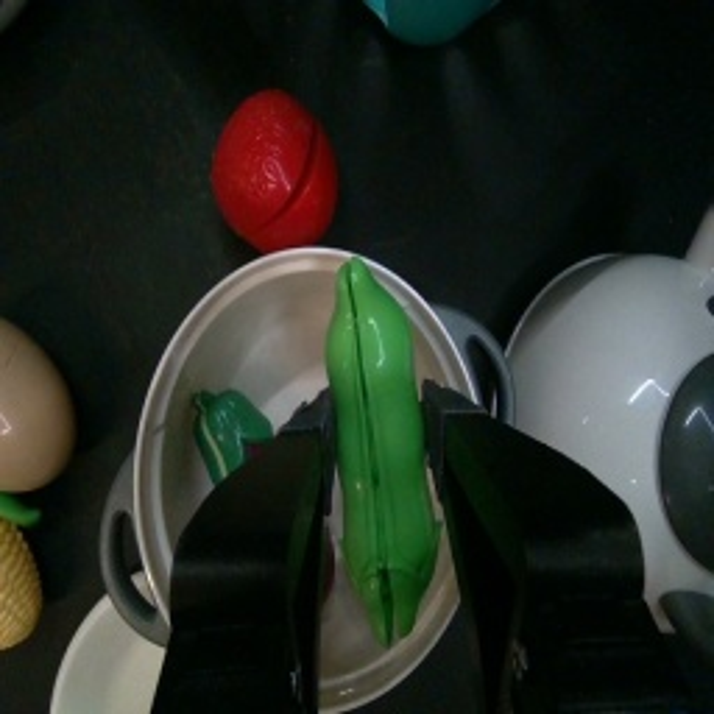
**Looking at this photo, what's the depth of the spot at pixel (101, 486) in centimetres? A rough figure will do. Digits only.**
24

